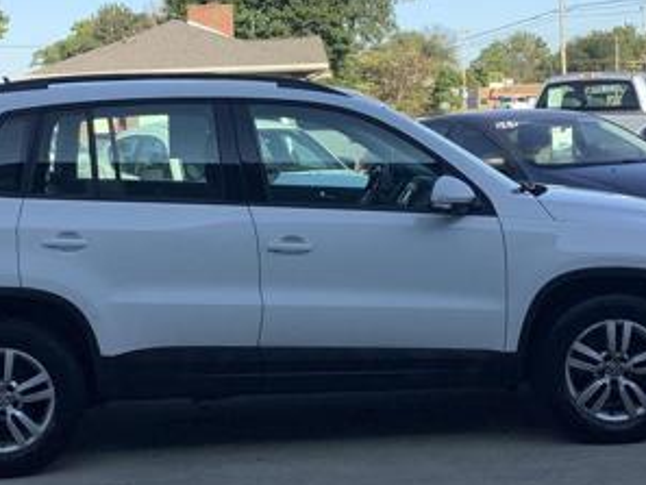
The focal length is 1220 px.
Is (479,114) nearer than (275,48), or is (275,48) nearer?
(479,114)

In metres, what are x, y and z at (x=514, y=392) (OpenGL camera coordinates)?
(1.11, -0.87, -7.18)

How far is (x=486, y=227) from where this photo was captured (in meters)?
5.86

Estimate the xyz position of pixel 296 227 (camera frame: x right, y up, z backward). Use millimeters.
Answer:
(-124, 72, -5719)

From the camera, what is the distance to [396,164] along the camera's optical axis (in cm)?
594

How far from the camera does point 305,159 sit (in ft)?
19.3

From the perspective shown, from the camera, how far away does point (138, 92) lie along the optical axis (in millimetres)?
5838

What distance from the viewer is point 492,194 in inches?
233

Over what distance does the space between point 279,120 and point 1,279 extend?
59.8 inches

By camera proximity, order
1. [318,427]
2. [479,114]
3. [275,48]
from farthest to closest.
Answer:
[275,48] > [479,114] > [318,427]

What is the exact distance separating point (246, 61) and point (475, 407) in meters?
30.7

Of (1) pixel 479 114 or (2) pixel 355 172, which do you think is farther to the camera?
(1) pixel 479 114

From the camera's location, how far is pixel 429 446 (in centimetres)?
620

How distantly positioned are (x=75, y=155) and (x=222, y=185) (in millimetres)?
719

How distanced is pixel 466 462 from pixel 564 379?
0.62 meters

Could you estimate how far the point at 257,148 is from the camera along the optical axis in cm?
584

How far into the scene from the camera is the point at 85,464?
19.7 ft

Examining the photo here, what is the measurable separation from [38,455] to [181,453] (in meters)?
0.77

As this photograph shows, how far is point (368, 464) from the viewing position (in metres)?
5.93

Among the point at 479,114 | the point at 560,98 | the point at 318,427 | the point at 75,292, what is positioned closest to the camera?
the point at 75,292

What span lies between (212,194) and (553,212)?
1658 mm

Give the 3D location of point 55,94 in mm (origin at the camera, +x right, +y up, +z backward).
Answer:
(-1302, 719, -5868)

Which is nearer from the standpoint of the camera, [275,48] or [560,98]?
[560,98]
